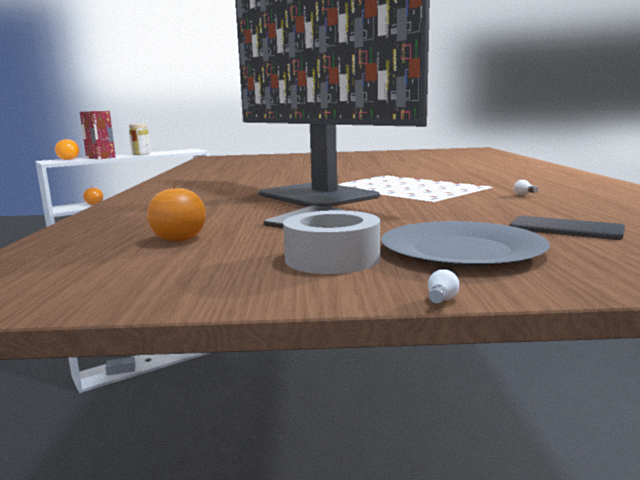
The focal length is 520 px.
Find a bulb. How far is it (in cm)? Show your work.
Position in the image: (442, 286)
Opposite edges: (428, 286), (458, 286)
Apparent size = 458 − 428 = 30 px
Actual size ≈ 2.8 cm
Depth = focal length × actual size ÷ apparent size = 520 × 2.8 ÷ 30 = 48.5 cm
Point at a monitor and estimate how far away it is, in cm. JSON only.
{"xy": [332, 76], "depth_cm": 95.2}
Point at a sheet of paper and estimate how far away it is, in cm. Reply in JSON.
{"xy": [414, 188], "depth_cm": 111.5}
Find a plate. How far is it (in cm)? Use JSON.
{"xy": [465, 242], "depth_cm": 67.2}
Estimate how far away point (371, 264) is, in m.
0.595
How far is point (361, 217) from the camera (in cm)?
63.1
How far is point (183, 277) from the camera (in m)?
0.580
